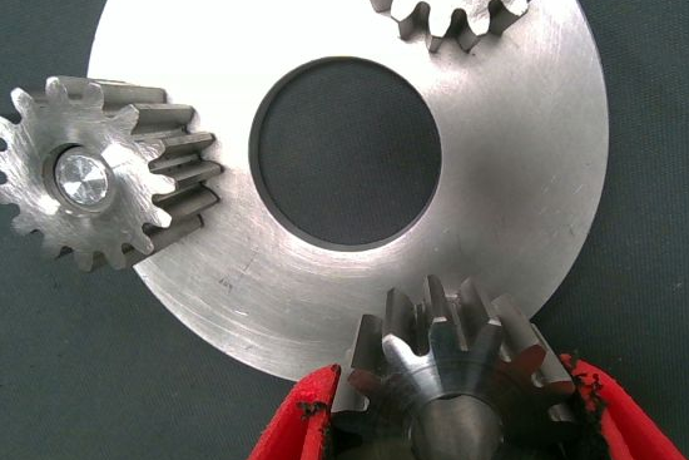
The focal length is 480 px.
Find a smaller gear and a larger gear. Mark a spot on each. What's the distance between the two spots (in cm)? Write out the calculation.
Smaller gear: at (104, 172), depth ≈ 10.5 cm
Larger gear: at (460, 380), depth ≈ 7.8 cm
Difference in the image plane ≈ 8.5 cm
Depth difference = 10.5 − 7.8 = 2.7 cm
Straight-line distance = √(difference in the image plane² + depth difference²) = √(8.5² + 2.7²) = 8.9 cm
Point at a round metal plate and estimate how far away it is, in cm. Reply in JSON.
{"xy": [209, 28], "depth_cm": 12.0}
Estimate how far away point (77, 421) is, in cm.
15.7
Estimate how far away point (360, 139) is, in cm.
13.3
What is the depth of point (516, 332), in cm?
8.3
